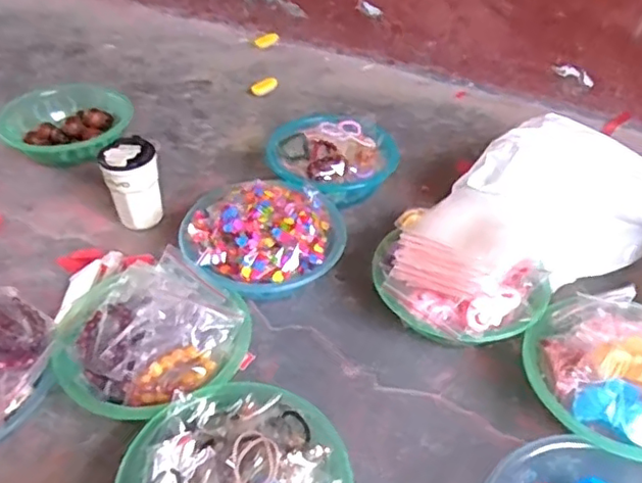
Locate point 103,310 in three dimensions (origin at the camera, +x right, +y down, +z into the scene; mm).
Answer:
(-287, 92, 826)

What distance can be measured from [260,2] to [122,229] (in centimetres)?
79.8

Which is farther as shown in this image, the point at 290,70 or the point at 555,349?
the point at 290,70

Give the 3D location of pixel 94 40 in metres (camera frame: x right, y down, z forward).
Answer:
(-0.545, -0.484, 1.507)

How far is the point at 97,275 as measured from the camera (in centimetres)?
91.2

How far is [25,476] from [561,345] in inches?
26.58

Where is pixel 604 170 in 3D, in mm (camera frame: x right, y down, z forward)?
(477, -120, 1048)

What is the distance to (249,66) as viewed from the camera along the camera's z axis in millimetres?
1575

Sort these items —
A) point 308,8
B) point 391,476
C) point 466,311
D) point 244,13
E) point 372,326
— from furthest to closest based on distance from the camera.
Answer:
point 244,13 > point 308,8 > point 372,326 > point 466,311 > point 391,476

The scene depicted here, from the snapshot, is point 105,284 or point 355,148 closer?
point 105,284

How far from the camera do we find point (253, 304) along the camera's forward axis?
2.892ft

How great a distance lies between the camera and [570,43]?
4.196 feet

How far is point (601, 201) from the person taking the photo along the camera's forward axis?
1.03 meters

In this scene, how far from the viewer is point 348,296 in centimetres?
92.8

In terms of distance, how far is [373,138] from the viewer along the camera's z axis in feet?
3.75

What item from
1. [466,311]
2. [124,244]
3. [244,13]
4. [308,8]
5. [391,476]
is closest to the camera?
[391,476]

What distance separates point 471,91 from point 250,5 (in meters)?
0.60

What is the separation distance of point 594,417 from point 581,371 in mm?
56

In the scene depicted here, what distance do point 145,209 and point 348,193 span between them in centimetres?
33.4

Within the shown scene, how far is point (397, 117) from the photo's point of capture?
1268 millimetres

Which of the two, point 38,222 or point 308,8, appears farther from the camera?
point 308,8

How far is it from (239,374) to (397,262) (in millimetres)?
251

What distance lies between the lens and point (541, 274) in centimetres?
86.1
